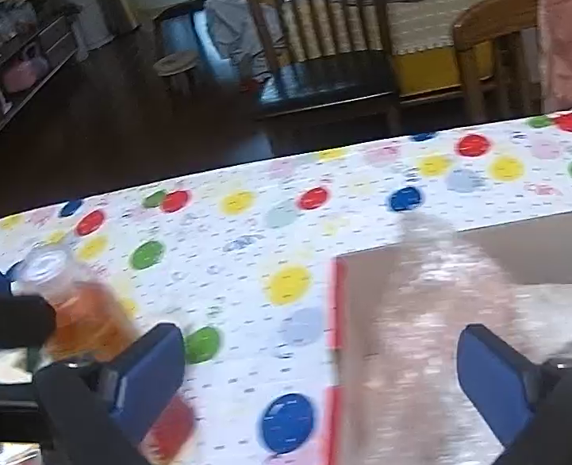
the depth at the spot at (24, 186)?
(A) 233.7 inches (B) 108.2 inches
B

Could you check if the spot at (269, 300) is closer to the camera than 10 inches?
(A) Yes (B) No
B

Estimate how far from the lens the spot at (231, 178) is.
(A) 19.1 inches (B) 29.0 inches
B

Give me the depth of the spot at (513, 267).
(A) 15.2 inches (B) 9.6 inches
A

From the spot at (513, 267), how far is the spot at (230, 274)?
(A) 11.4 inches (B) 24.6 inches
A

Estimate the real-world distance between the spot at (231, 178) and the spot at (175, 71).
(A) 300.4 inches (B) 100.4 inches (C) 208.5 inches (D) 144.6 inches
B

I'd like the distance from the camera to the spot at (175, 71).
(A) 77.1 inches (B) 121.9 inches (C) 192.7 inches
B

